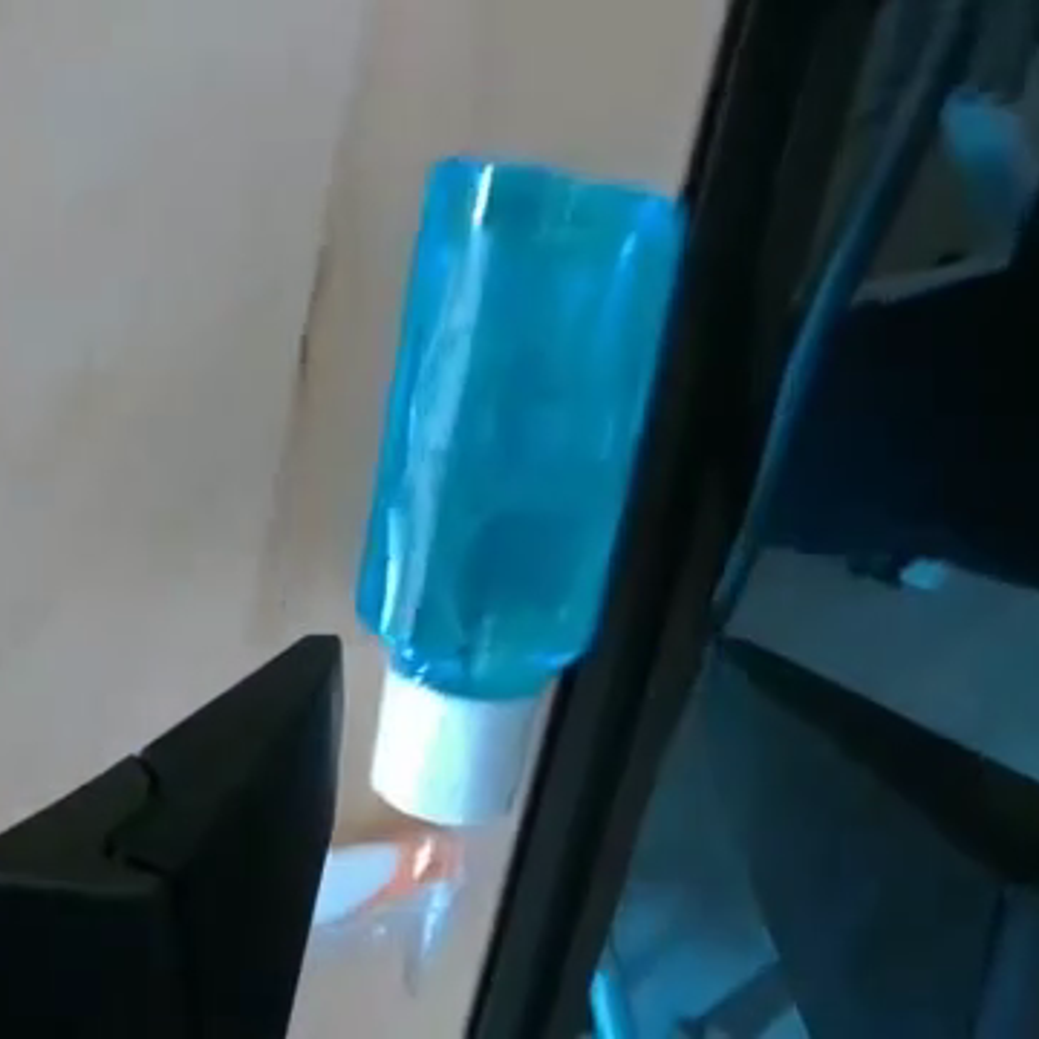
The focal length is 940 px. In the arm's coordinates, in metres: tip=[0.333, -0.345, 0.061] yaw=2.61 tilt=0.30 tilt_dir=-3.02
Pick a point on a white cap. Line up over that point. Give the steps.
White cap: at (454, 746)
Where the gripper would land: (469, 642)
Offset right in the image ~ -0.001 m
Offset up in the image ~ -0.017 m
Image right, in the arm's axes = (cos(yaw), sin(yaw)) = (cos(2.61), sin(2.61)) = (-0.862, 0.507)
Image up, in the arm's axes = (-sin(yaw), cos(yaw)) = (-0.507, -0.862)
Move = offset right * image right + offset up * image up = -0.001 * (-0.862, 0.507) + (-0.017) * (-0.507, -0.862) = (0.009, 0.014) m
Goal = tip + move = (0.333, -0.345) + (0.009, 0.014) = (0.342, -0.331) m
Length of the move = sqrt(0.009**2 + 0.014**2) = 0.017 m
Lined up before the move (within 0.02 m)? 0.017 < 0.02, so yes
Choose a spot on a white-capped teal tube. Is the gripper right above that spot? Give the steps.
White-capped teal tube: at (549, 246)
Where the gripper would land: (469, 642)
Offset right in the image ~ 0.010 m
Offset up in the image ~ 0.054 m
Image right, in the arm's axes = (cos(yaw), sin(yaw)) = (cos(2.61), sin(2.61)) = (-0.862, 0.507)
Image up, in the arm's axes = (-sin(yaw), cos(yaw)) = (-0.507, -0.862)
Move = offset right * image right + offset up * image up = 0.010 * (-0.862, 0.507) + 0.054 * (-0.507, -0.862) = (-0.036, -0.041) m
Goal = tip + move = (0.333, -0.345) + (-0.036, -0.041) = (0.297, -0.386) m
Length of the move = sqrt((-0.036)**2 + (-0.041)**2) = 0.055 m
Lined up (within 0.02 m)? 0.055 >= 0.02, so no
